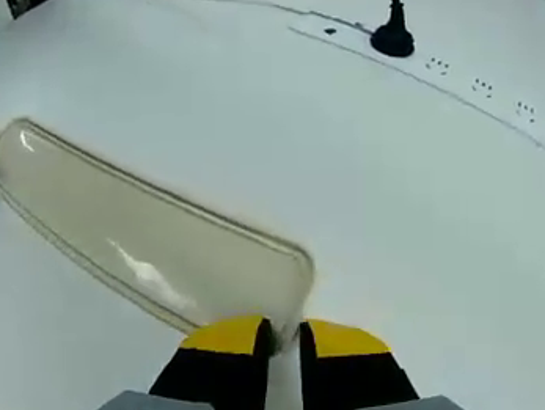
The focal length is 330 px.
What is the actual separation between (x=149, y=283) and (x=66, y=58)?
0.249m

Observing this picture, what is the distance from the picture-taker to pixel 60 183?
6.56 inches

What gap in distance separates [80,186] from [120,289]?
2.76 inches

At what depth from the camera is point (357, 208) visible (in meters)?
0.157

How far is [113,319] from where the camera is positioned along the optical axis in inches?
4.97

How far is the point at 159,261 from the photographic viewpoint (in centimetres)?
14.2

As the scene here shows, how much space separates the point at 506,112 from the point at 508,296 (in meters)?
0.150

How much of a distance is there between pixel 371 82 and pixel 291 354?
18.2 centimetres

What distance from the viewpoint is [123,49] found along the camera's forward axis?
249 millimetres

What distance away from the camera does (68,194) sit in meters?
0.162

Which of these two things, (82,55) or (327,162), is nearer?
(327,162)

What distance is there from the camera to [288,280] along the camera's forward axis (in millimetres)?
137

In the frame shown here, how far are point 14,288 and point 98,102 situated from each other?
0.141 meters

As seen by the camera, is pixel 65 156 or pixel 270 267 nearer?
pixel 270 267

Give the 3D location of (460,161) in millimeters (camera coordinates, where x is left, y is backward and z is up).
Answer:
(-111, -172, 24)

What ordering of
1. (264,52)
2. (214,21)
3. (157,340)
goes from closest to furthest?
(157,340)
(264,52)
(214,21)

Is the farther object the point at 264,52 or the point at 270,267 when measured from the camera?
the point at 264,52

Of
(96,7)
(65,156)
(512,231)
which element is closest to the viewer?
(512,231)

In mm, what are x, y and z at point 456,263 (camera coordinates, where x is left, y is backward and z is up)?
(-86, -138, -30)

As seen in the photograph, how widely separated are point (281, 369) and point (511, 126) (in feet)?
0.721

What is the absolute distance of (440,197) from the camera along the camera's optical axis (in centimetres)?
15.9

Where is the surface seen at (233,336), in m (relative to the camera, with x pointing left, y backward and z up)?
(0.012, -0.096, -0.041)

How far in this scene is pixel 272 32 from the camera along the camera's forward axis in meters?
0.254
